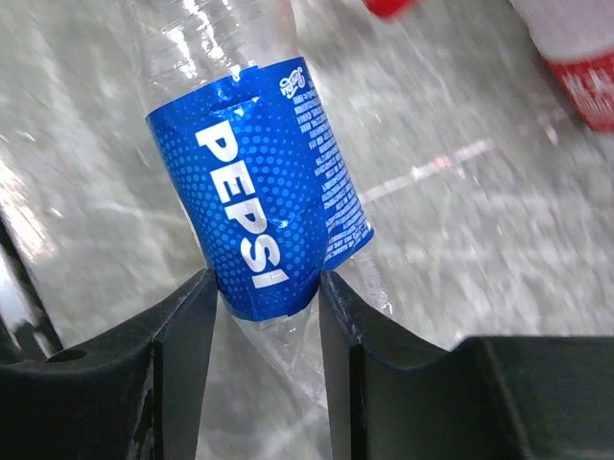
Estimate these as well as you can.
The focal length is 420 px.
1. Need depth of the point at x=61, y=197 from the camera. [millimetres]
154
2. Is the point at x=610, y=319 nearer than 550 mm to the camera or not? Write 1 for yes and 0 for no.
1
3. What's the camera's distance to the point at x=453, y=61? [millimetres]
206
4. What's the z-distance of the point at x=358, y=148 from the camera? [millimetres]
192
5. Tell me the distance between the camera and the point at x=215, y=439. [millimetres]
174
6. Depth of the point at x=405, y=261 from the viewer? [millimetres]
200
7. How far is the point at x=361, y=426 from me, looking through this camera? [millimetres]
68
